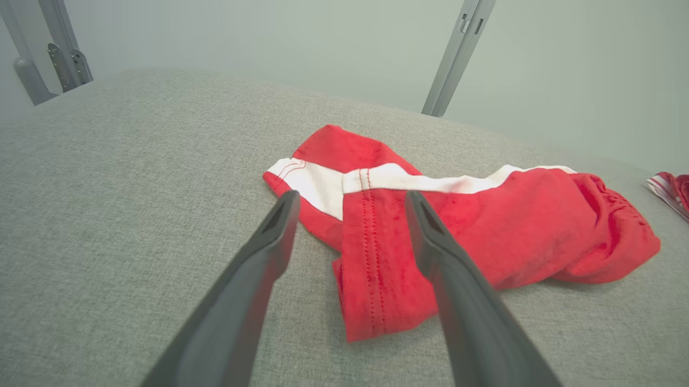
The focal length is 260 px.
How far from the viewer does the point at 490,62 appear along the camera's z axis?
0.677 m

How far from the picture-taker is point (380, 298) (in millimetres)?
129

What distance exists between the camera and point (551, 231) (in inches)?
6.86

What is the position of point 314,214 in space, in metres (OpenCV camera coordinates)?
(-0.023, 0.023, 0.200)

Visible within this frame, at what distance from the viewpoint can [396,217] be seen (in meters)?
0.151

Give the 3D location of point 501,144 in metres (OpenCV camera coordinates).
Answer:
(0.233, -0.060, 0.384)

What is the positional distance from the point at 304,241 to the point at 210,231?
0.216 ft

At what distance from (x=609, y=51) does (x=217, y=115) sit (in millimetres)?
932

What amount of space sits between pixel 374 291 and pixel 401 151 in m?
0.201

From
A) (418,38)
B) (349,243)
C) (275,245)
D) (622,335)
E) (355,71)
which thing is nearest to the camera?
(275,245)

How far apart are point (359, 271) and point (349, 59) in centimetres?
66.8

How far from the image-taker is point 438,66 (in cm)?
68.7

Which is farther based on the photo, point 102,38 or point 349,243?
point 102,38

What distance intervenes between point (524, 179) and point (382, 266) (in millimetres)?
138

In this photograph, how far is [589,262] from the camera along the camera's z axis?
7.25 inches

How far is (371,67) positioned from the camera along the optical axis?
2.286ft

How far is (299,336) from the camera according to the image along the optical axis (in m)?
0.148

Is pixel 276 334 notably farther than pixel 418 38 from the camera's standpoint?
No

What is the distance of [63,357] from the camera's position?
4.71 inches

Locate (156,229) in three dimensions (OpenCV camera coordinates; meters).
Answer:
(-0.129, 0.031, 0.176)

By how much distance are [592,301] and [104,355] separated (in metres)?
0.324

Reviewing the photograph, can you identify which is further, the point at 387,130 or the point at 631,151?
the point at 631,151

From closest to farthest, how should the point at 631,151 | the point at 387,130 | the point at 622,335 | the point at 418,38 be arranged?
the point at 622,335
the point at 387,130
the point at 418,38
the point at 631,151
